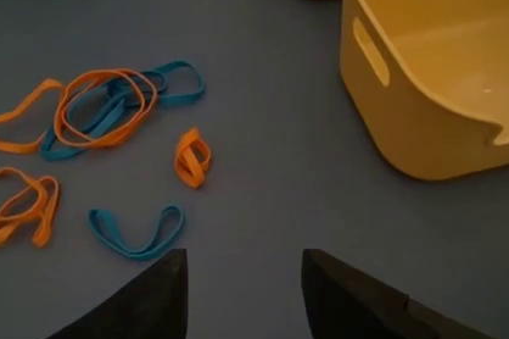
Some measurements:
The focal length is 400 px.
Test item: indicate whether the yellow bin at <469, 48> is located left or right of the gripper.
Right

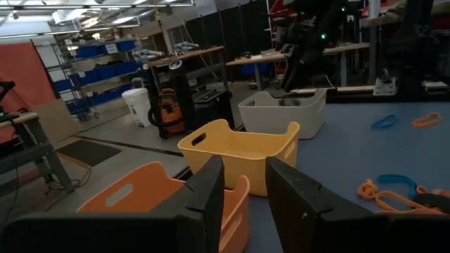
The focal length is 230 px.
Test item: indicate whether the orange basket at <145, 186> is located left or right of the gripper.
Left

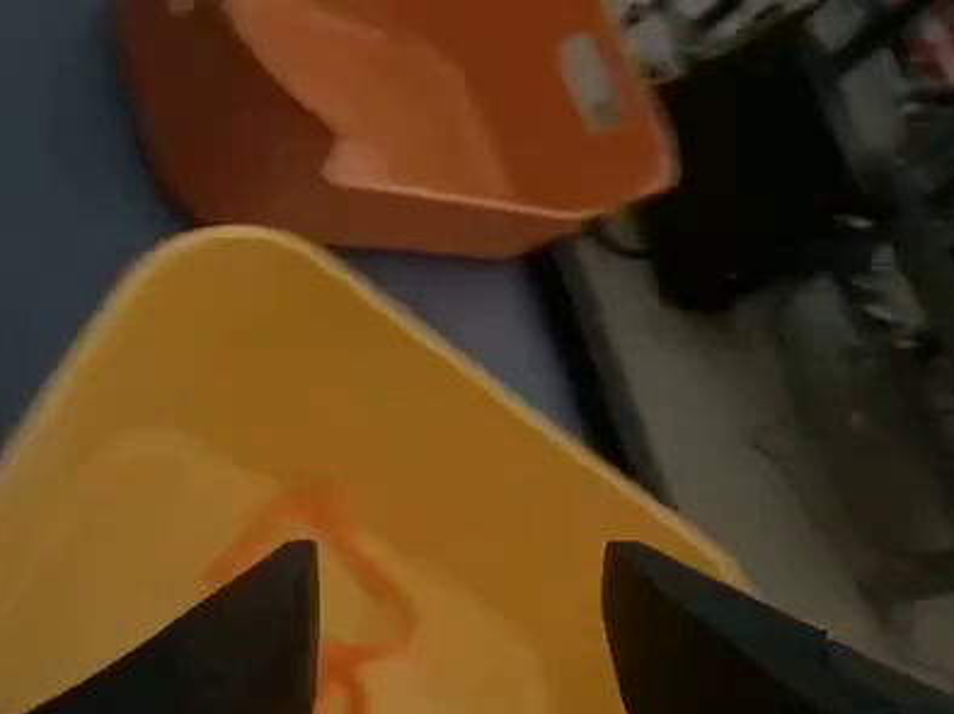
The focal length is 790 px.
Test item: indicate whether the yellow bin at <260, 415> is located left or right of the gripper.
Left

